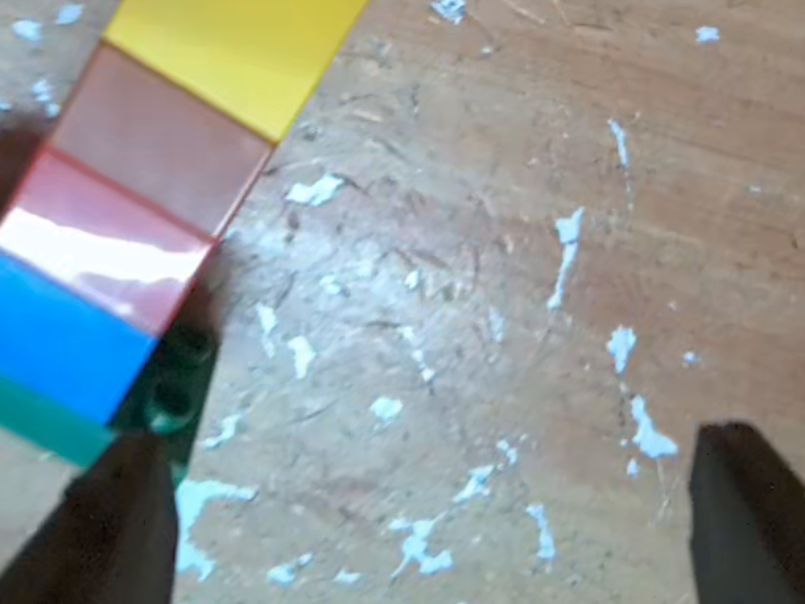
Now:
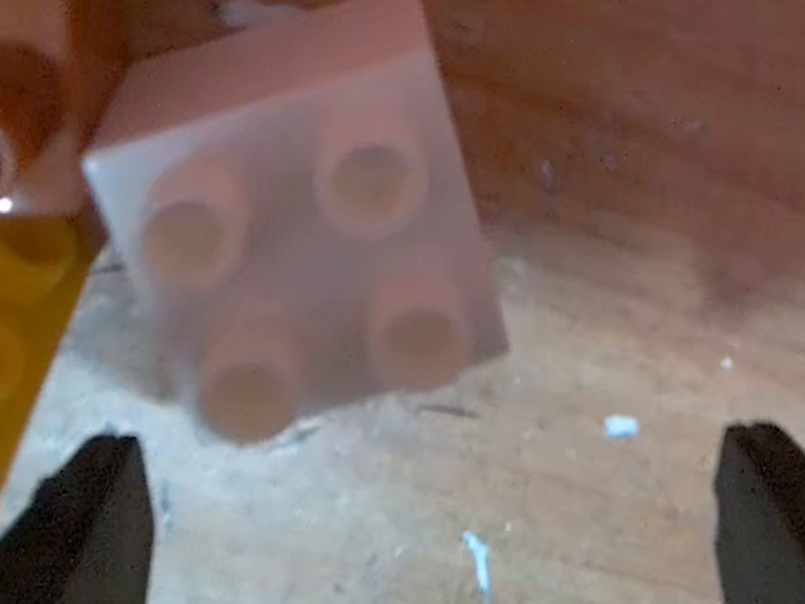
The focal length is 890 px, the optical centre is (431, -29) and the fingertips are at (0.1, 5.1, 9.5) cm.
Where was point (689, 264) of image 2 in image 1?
out of view
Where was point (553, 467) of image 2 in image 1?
[663, 67]
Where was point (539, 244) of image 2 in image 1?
out of view
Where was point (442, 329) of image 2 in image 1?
out of view
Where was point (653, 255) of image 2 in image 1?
out of view
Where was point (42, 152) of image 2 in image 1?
out of view
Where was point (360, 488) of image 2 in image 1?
[538, 86]
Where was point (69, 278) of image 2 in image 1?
out of view
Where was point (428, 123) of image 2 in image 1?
out of view
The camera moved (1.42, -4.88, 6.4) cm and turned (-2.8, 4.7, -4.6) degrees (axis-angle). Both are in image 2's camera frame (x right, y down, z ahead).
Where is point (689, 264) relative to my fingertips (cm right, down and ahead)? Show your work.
Match in image 1: out of view, so can't triangulate
Depth by eye ≈ 11.0 cm
Right of the camera ≈ 3.2 cm
Down from the camera ≈ 3.4 cm
Offset = (right, down, depth) - fingertips = (3.2, 3.4, 11.0) - (0.1, 5.1, 9.5) = (3.1, -1.7, 1.5) cm
Between the fingers? no
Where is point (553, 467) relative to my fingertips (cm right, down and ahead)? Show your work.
Match in image 1: (663, 67)
Lens distortion: small
Without the rotation = (663, 67) rotated by (2.8, -4.7, 4.6) degrees = (579, 37)
Shift in y = 37 - 467 = -430 px
Pixels from centre = 37 - (-29) = 66 px
Depth = (focal length × move down - pixels from centre × move ahead) / shift = (890 × (-4.88) - 66 × 6.4) / (-430) = (-4343.2 - 422.4) / (-430) = -4765.6 / (-430) = 11.1 cm
Right of the camera ≈ 1.5 cm
Down from the camera ≈ 5.8 cm
Offset = (right, down, depth) - fingertips = (1.5, 5.8, 11.1) - (0.1, 5.1, 9.5) = (1.4, 0.7, 1.6) cm
Between the fingers? maybe
